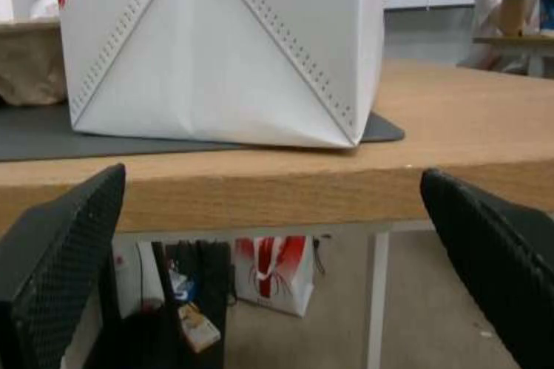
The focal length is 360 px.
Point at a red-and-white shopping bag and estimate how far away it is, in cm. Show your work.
Pixel: (273, 265)
Opposite edges: (235, 276), (312, 276)
Size in the image = 312 − 235 = 77 px
Actual size ≈ 30.5 cm
Depth = focal length × actual size / size in the image = 360 × 30.5 / 77 = 142.6 cm
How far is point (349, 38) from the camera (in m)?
0.17
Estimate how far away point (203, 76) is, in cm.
21.1
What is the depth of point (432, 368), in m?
1.12
